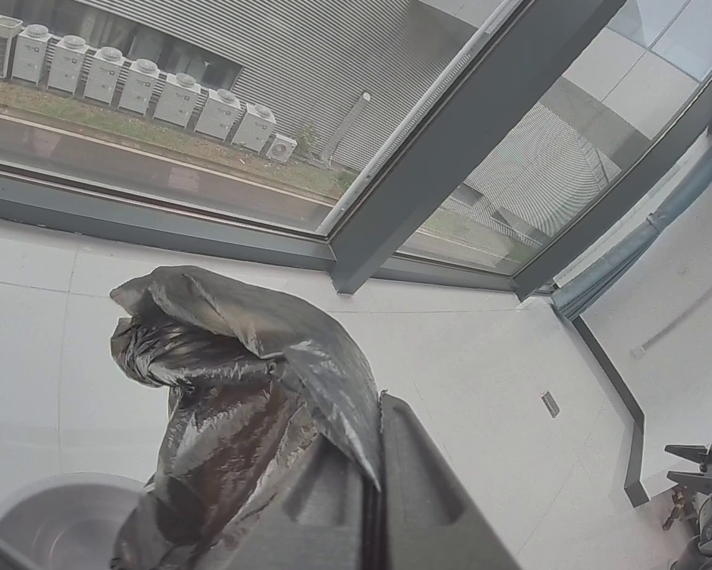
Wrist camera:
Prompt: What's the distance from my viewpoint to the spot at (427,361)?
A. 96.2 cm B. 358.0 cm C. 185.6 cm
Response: A. 96.2 cm

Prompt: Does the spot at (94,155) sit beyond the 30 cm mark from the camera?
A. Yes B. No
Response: A. Yes

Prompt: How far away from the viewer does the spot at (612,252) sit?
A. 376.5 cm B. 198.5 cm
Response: B. 198.5 cm

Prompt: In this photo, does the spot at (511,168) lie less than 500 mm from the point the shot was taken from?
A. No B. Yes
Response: A. No

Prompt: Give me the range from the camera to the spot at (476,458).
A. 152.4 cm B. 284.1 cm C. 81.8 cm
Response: C. 81.8 cm

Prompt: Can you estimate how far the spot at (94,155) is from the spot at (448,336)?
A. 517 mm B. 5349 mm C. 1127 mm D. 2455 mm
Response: C. 1127 mm

